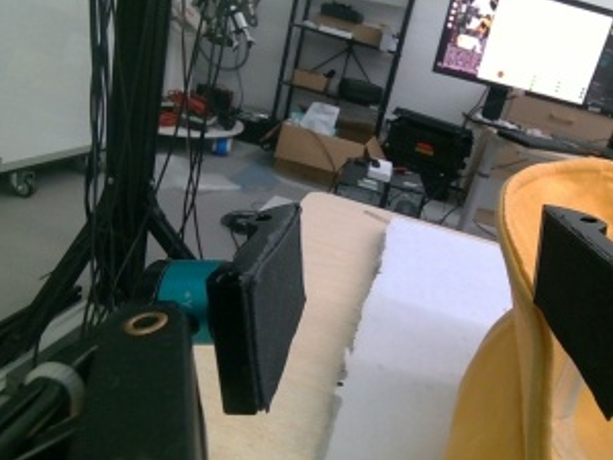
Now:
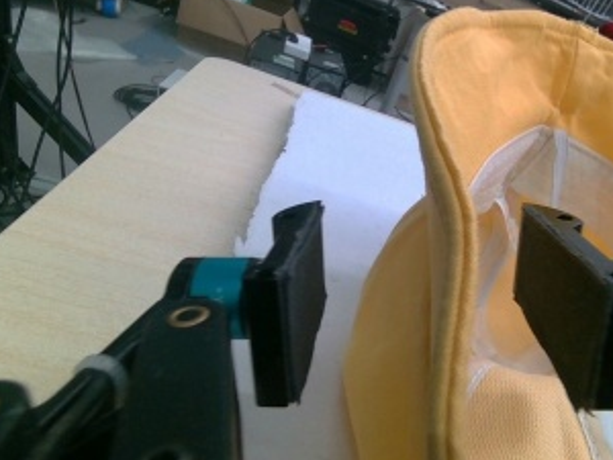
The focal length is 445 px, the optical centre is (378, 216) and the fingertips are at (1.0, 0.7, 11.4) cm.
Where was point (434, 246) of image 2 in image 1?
[522, 348]
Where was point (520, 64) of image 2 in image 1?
[583, 200]
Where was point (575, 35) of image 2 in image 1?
out of view
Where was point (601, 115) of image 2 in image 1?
out of view
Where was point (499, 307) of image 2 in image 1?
[586, 419]
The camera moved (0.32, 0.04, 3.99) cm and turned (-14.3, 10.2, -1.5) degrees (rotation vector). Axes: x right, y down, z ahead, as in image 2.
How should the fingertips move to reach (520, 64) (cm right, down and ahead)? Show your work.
Match in image 1: (583, 200)
Lens distortion: small
With the camera's turn undone = (583, 200) rotated by (14.3, -10.2, 1.5) degrees = (501, 94)
Disparity in y = 94 - 64 = 30 px
Pixels from centre = 94 - 216 = -122 px
Depth = (focal length * move down - pixels from centre * move ahead) / disparity = (445 * 0.04 - (-122) * 3.99) / 30 = (17.8 - (-486.78)) / 30 = 504.58 / 30 = 16.8 cm
Right of the camera = (x - centre x) * depth / focal length = (520 - 378) * 16.8 / 445 = 5.4 cm
Down from the camera = (y - centre y) * depth / focal length = (64 - 216) * 16.8 / 445 = -5.7 cm
Offset = (right, down, depth) - fingertips = (5.4, -5.7, 16.8) - (1.0, 0.7, 11.4) = (4.4, -6.4, 5.4) cm
Would the fingertips close on that exact spot? no
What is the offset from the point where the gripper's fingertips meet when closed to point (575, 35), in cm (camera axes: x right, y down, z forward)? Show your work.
Match in image 1: out of view, so can't triangulate
Depth by eye: about 17.6 cm
Right of the camera = (x - centre x) * depth / focal length = (575 - 378) * 17.6 / 445 = 7.8 cm
Down from the camera = (y - centre y) * depth / focal length = (35 - 216) * 17.6 / 445 = -7.2 cm
Offset = (right, down, depth) - fingertips = (7.8, -7.2, 17.6) - (1.0, 0.7, 11.4) = (6.8, -7.9, 6.2) cm
Would the fingertips close on that exact spot? no
